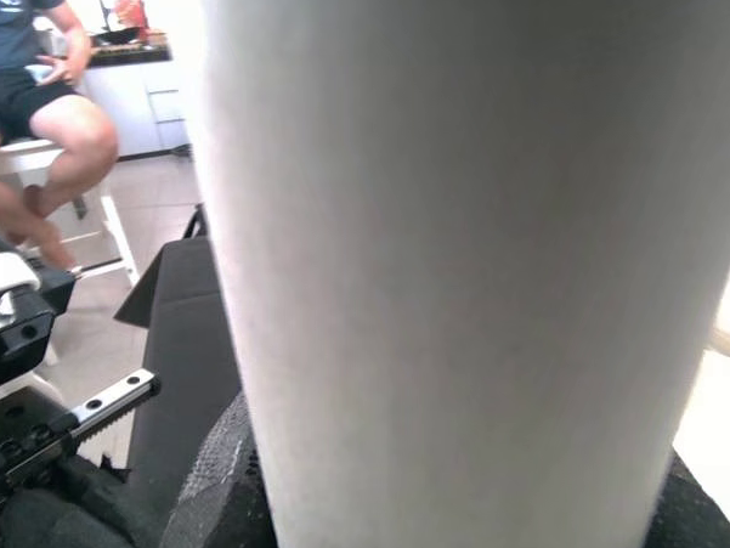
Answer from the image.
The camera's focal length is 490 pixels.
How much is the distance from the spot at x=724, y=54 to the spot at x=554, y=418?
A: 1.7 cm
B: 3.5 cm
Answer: B
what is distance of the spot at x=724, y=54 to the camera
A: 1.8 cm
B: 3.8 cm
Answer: B
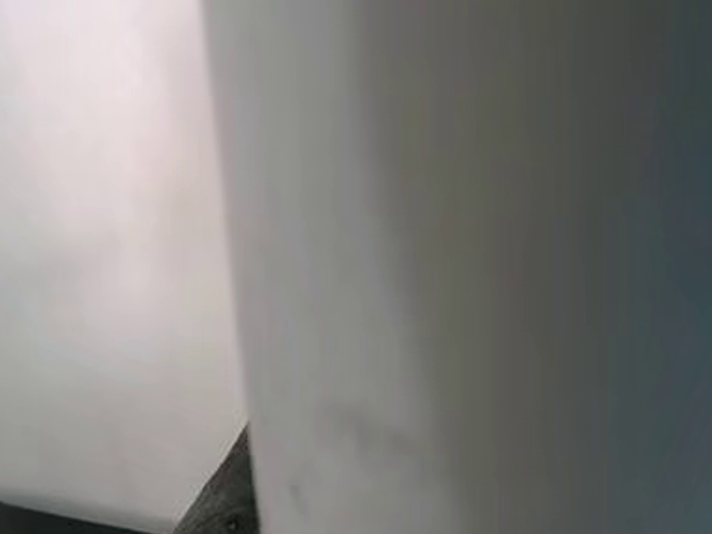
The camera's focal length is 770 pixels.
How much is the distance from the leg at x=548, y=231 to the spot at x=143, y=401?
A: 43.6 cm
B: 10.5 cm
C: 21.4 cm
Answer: A
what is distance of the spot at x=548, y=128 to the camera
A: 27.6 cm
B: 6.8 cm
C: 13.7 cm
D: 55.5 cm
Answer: B
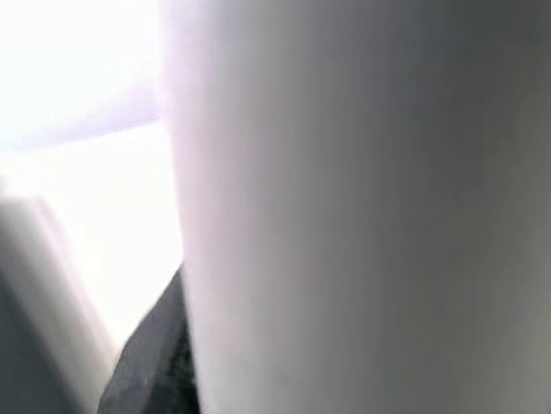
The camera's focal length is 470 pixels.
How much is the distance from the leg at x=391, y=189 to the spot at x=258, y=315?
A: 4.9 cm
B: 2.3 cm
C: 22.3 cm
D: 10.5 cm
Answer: B
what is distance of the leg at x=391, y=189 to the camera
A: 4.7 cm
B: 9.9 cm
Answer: A
